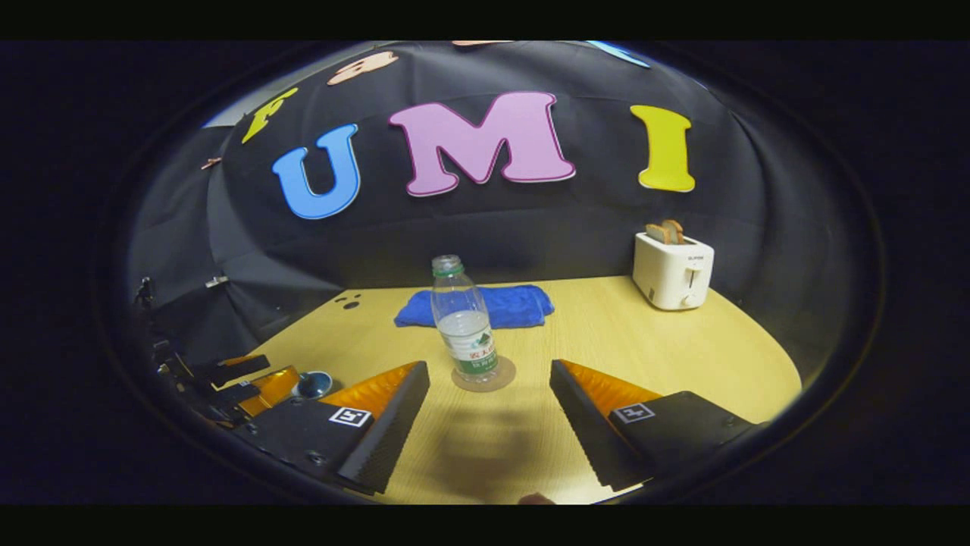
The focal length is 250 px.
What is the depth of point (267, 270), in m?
0.713
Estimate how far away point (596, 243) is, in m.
0.585
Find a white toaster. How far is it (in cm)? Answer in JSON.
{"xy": [671, 266], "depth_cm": 38.1}
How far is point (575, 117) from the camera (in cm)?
39.3
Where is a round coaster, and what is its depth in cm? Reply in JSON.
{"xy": [503, 378], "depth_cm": 35.4}
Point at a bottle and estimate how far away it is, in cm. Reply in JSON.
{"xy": [459, 312], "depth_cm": 27.6}
